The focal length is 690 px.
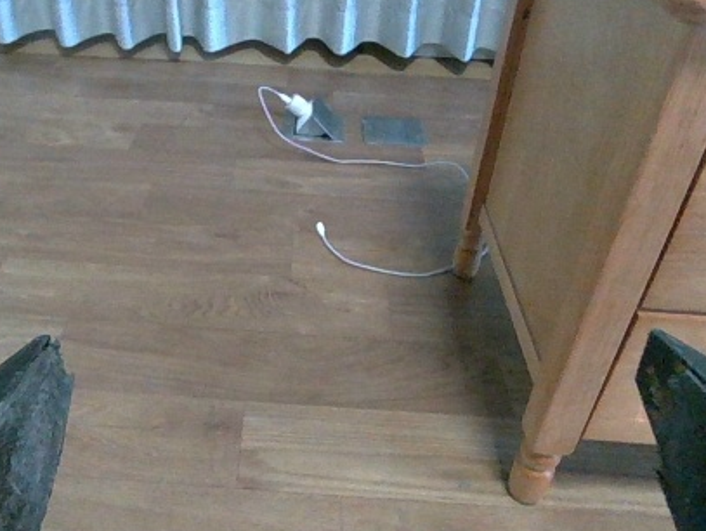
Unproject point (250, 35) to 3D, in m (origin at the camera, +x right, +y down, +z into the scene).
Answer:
(-0.250, -0.562, 1.647)

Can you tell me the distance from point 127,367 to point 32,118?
2.396ft

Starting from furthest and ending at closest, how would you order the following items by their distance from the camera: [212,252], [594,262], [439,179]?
[439,179] > [212,252] > [594,262]

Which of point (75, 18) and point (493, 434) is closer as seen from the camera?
point (493, 434)

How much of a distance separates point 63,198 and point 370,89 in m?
0.77

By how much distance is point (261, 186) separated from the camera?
3.919ft

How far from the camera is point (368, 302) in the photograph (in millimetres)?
978

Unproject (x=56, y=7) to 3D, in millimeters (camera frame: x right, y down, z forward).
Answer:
(-685, -596, 1504)

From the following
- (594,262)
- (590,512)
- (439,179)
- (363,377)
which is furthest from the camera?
(439,179)

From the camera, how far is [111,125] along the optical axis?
132.0cm

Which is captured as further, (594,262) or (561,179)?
(561,179)

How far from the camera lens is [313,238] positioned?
1.09 metres

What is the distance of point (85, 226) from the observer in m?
1.05

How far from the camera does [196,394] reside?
2.654ft

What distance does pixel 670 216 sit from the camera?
0.49 m

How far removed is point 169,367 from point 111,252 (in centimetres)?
25.7

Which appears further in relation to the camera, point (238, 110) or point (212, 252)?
point (238, 110)

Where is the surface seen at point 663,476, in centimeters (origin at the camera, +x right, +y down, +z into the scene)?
(4.2, 2.8, 10.0)

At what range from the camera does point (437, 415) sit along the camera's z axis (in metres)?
0.82

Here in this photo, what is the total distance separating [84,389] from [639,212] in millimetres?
620

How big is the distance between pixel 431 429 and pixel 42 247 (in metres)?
0.62

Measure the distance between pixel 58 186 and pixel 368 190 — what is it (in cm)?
53.5

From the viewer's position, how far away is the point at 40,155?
1.20m
